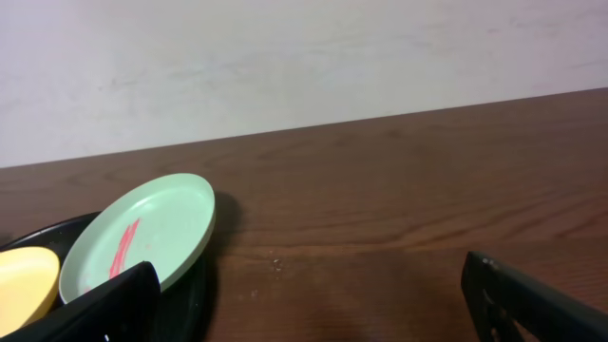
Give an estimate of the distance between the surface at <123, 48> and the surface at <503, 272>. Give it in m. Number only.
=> 0.655
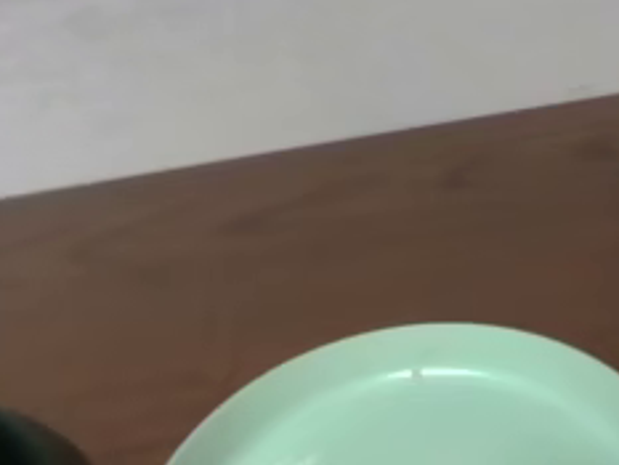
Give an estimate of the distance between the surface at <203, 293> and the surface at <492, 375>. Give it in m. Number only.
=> 0.201
